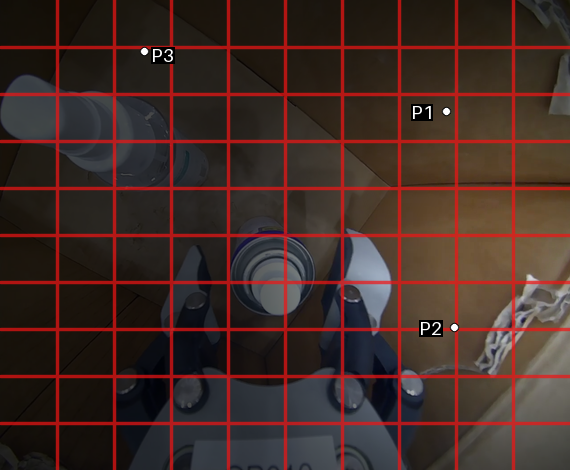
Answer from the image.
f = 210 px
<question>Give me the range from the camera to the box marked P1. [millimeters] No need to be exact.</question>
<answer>From the lens, the box marked P1 is about 87 millimeters away.</answer>
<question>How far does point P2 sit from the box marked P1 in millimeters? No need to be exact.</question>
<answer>The vector from the box marked P1 to point P2 has a length of 99 millimeters.</answer>
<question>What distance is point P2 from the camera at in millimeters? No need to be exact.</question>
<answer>The estimated depth of point P2 from the camera is 98 millimeters.</answer>
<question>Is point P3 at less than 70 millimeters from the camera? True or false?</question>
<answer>False</answer>
